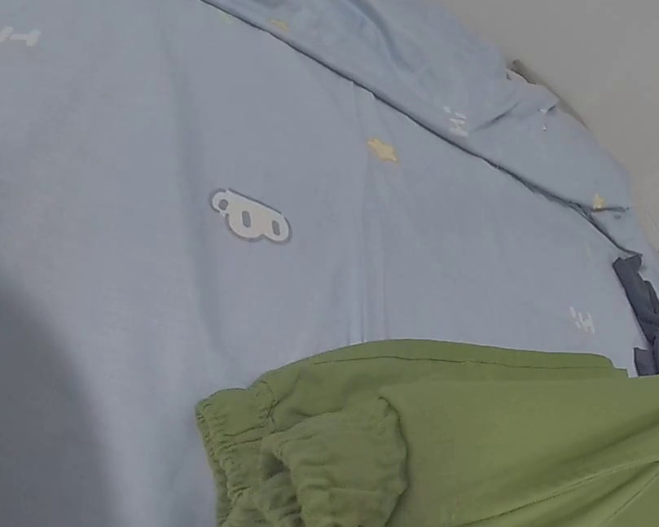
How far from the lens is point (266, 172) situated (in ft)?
0.94

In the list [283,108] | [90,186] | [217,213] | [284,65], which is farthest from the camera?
[284,65]

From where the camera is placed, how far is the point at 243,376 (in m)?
0.19

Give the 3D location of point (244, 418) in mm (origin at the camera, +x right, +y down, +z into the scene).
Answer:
(-37, 66, 171)

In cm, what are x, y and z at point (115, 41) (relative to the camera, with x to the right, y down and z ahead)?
(-16.2, -17.5, 28.9)

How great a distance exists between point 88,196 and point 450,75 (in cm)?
48.1

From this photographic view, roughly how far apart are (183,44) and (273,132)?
0.12 metres

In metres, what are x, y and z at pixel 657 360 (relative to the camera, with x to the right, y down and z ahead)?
(0.505, 0.132, 0.532)

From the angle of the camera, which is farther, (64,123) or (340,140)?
(340,140)

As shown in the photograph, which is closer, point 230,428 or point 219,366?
point 230,428

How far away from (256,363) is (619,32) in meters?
1.81

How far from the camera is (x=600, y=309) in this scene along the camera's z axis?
0.52m

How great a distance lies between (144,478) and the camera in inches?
5.57

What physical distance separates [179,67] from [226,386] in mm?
256

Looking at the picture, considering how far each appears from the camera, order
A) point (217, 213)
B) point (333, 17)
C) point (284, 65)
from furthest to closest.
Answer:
point (333, 17) > point (284, 65) > point (217, 213)

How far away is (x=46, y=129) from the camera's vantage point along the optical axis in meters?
0.21

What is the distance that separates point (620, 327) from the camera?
0.53 meters

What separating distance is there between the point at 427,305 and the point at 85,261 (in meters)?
0.22

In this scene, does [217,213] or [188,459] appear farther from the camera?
[217,213]

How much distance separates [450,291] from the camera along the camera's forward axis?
32.8cm

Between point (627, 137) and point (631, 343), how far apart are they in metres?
1.14

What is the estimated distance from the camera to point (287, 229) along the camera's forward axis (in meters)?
0.27

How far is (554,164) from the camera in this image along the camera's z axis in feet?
2.04
